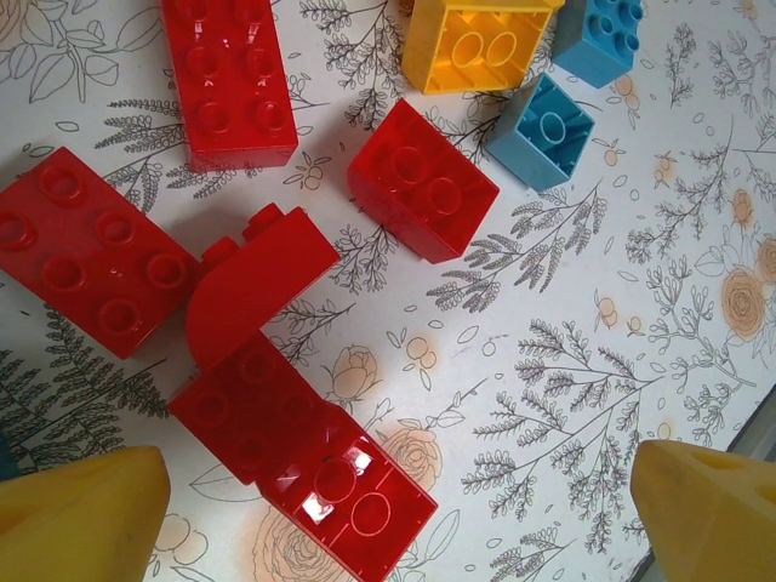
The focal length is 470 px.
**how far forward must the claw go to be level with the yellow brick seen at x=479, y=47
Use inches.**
About 4.9 in

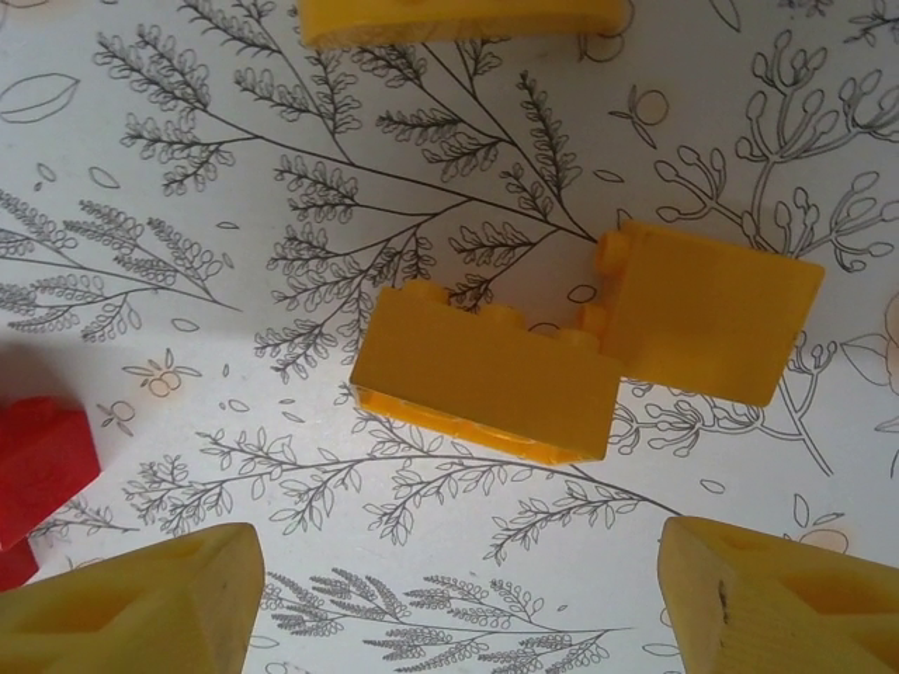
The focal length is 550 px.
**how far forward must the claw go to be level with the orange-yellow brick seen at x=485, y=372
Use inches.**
About 0.7 in

